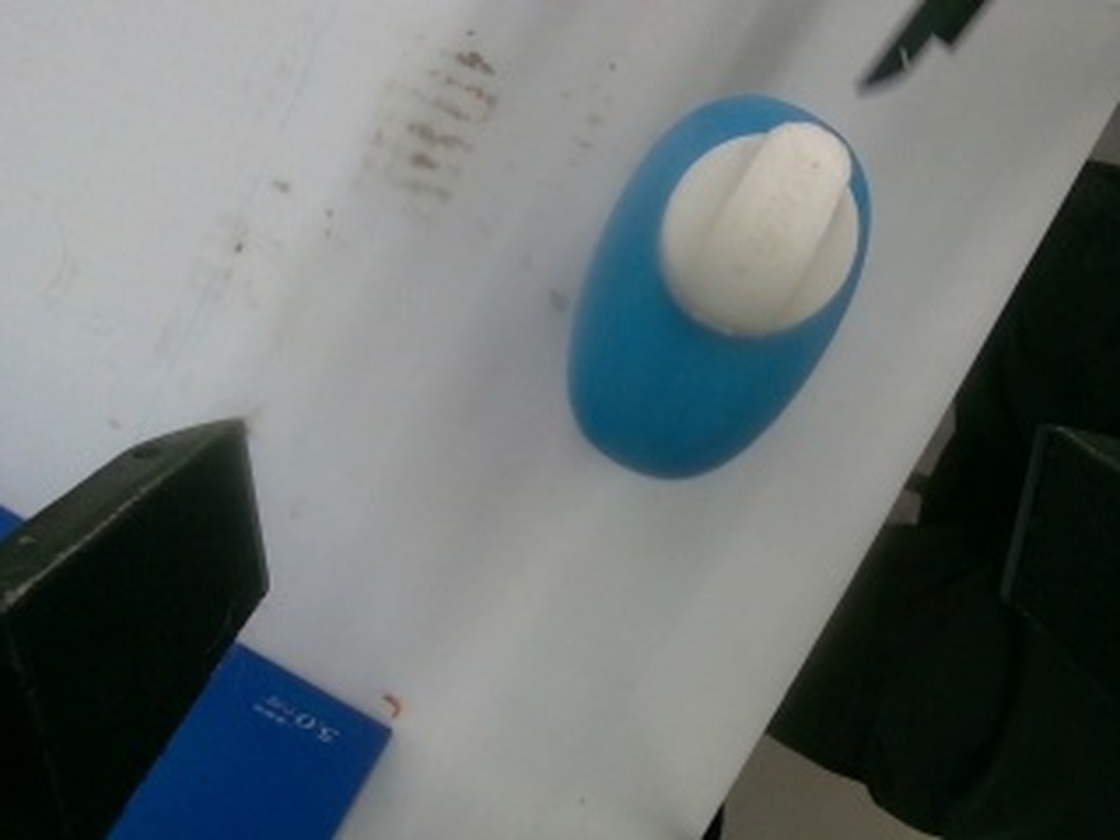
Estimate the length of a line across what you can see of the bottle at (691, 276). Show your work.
Actual size ~ 4.8 cm
Edges: (603, 232), (822, 342)
Size in pixels = sqrt((822 - 603)**2 + (342 - 232)**2) = 245 px
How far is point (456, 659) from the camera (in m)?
0.327
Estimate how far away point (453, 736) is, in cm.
32.9
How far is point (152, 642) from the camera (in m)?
0.075
